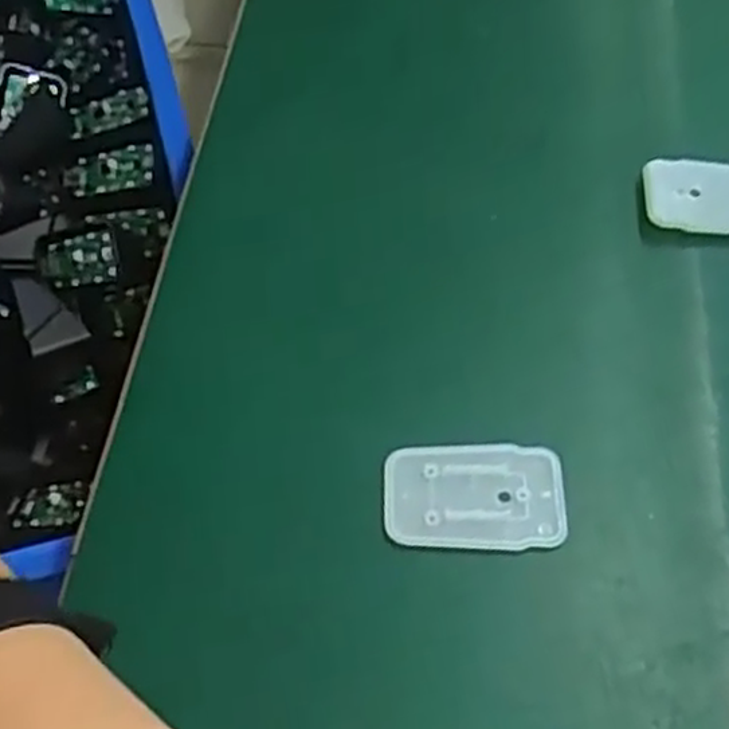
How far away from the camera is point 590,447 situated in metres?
0.39

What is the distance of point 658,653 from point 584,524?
0.05 metres

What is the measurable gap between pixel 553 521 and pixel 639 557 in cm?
3.4

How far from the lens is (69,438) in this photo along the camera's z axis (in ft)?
1.99

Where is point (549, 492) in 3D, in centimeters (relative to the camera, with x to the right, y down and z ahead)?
(7.2, 5.0, 37.3)

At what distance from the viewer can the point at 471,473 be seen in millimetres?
379

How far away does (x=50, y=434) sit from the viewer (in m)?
0.62

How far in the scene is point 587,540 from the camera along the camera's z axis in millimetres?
364

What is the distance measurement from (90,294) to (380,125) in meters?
0.25

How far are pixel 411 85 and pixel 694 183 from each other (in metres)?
0.15

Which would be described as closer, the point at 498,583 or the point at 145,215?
the point at 498,583

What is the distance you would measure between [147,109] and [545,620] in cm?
46.2

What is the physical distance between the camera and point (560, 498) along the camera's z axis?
0.37 metres

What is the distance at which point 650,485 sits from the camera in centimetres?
37.8

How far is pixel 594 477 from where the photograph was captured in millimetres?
380

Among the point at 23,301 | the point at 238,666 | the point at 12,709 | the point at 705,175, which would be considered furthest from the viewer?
the point at 23,301

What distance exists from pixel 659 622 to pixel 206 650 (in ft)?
0.56

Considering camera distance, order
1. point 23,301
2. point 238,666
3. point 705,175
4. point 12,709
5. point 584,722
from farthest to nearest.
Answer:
point 23,301, point 705,175, point 238,666, point 584,722, point 12,709

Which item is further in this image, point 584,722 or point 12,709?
point 584,722

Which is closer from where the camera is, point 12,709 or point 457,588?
point 12,709

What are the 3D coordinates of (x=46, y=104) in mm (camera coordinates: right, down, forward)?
(-213, -174, 652)

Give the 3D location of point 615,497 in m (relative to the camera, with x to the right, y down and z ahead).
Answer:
(0.098, 0.052, 0.375)

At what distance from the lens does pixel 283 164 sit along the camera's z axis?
478 millimetres
